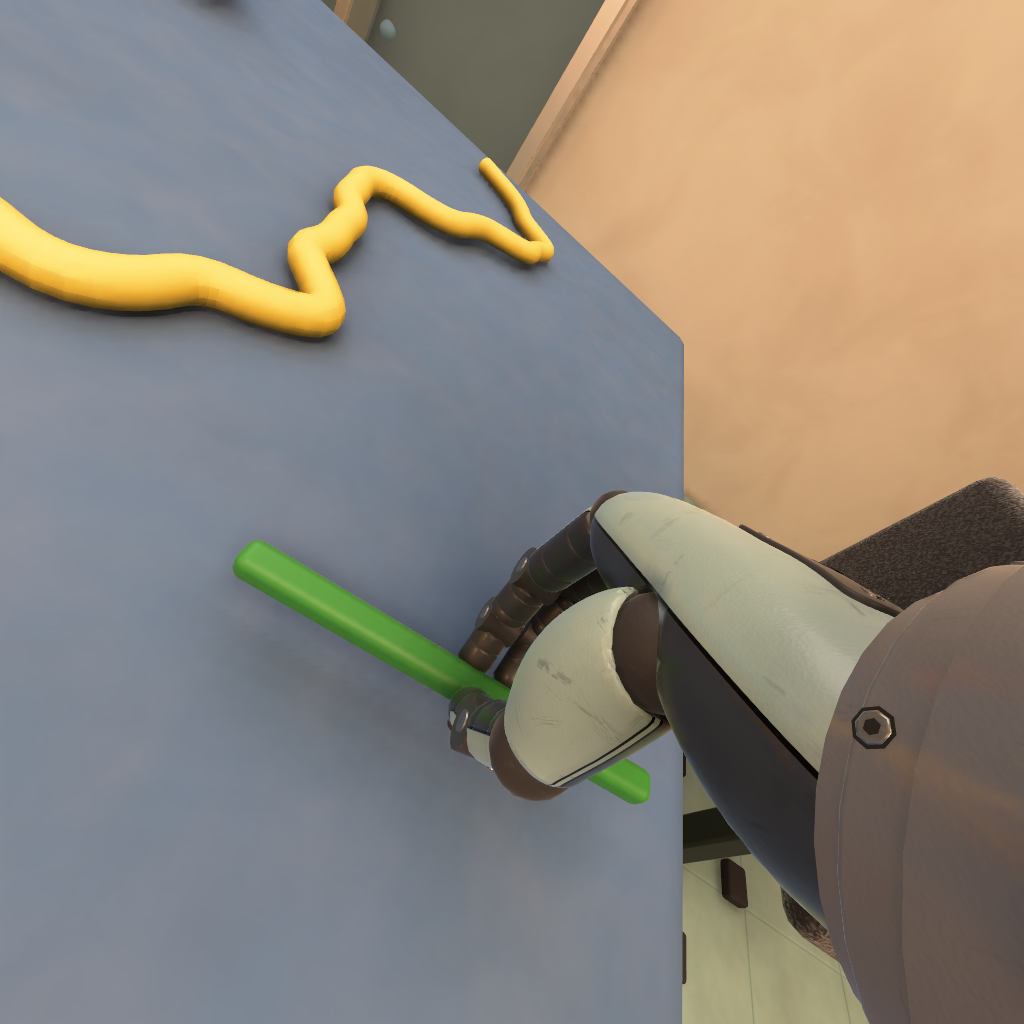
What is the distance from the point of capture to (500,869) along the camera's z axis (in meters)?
0.181

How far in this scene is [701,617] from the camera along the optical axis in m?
0.074

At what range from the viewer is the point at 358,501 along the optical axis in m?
0.241

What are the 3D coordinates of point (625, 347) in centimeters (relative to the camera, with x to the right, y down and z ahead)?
(15.5, -22.5, 66.1)

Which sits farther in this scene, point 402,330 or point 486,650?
point 402,330

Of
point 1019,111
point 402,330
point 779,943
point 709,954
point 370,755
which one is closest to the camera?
point 370,755

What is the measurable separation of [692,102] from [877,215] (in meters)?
0.699

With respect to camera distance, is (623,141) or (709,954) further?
(623,141)

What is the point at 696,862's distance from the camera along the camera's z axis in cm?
112.0

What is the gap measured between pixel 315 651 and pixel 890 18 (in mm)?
2127

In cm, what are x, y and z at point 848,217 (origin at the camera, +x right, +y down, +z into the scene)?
(110.4, -96.6, 158.4)

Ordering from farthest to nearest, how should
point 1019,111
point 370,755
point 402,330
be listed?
point 1019,111 → point 402,330 → point 370,755

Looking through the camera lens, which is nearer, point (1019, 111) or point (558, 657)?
point (558, 657)

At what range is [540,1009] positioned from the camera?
0.163 meters

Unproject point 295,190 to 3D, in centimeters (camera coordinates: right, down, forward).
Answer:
(-17.1, -25.3, 38.0)

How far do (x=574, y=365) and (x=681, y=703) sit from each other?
0.482m

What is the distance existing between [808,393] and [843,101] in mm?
912

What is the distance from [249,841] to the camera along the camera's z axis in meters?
0.144

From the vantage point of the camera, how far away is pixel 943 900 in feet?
0.113

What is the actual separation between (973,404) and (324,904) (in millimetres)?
2458

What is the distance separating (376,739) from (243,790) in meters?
0.045

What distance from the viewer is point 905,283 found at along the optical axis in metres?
1.639

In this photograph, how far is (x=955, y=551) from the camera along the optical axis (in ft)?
2.207
